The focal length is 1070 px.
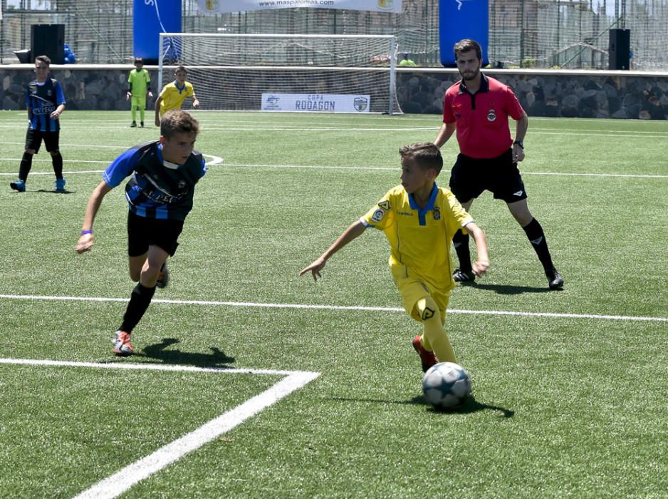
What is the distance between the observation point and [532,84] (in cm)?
3838

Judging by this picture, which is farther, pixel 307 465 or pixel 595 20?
pixel 595 20

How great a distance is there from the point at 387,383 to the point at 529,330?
5.80 feet

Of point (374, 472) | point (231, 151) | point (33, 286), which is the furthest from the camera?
point (231, 151)

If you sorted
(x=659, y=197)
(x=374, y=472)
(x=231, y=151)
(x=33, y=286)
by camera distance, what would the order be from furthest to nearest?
(x=231, y=151) → (x=659, y=197) → (x=33, y=286) → (x=374, y=472)

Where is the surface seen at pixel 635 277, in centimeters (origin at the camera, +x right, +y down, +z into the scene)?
(266, 25, 947)

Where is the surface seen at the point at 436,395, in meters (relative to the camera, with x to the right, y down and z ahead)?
(0.52, 0.74, 5.44)

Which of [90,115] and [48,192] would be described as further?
[90,115]

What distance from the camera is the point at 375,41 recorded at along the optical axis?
41.6 m

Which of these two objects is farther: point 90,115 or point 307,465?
point 90,115

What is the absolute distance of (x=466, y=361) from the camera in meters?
6.51

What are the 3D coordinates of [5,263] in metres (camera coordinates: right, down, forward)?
(-3.03, 0.13, 9.91)

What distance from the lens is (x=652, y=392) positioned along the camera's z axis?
5.87m

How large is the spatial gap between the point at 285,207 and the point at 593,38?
3088 cm

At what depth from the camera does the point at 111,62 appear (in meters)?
45.5

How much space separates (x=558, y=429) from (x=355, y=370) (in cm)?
151

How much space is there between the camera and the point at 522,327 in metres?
7.55

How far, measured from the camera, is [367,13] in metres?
43.8

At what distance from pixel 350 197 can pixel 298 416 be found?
988cm

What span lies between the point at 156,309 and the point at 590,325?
3.18 metres

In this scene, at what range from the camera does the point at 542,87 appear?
1510 inches

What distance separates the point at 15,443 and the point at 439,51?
3870 cm

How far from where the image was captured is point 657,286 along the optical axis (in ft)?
29.8
